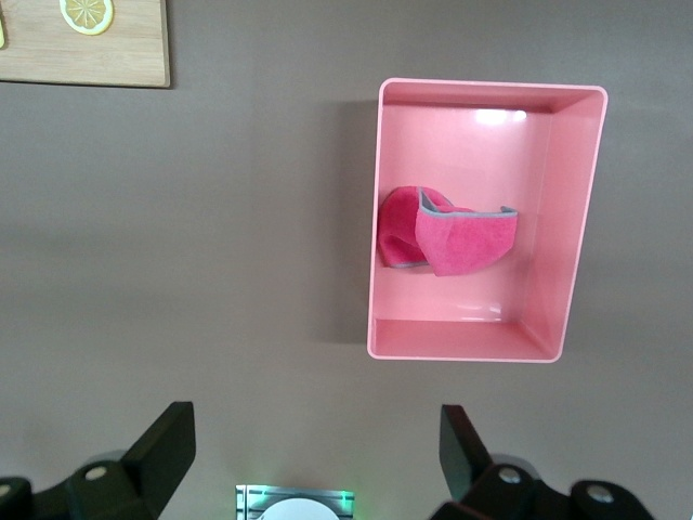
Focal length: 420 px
Query: How far does the cloth near (455, 238) lie from the point of view of this shot? If it isn't there, say can't see it.
Result: 49.1 centimeters.
Query: What depth does the camera see the surface at (453, 280) at?
Result: 59.2 centimeters.
